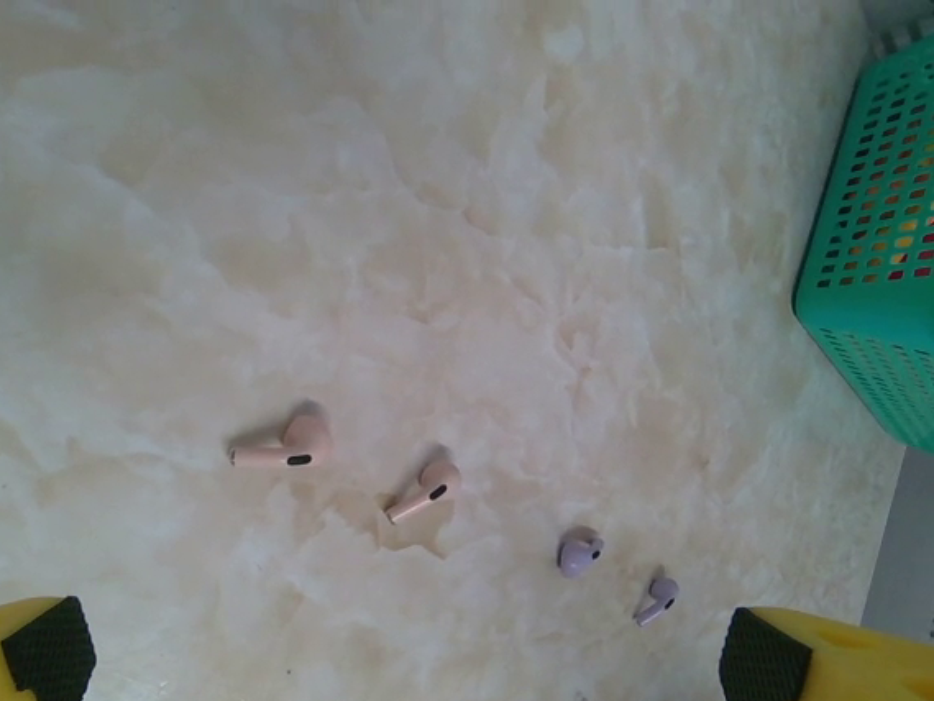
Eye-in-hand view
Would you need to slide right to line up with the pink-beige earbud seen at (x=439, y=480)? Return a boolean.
True
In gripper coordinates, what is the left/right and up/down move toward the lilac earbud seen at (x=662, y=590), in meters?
It's 0.143 meters to the right and 0.181 meters down.
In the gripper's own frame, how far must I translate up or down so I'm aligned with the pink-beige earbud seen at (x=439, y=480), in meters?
Move 0.059 meters down.
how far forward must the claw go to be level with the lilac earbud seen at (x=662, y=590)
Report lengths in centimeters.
That'd be 20.7 centimeters.
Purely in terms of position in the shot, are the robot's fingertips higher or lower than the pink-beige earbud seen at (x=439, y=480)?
The robot's fingertips are lower in the shot.
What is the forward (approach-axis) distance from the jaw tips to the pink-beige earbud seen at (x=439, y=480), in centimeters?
Looks like 13.2 centimeters.
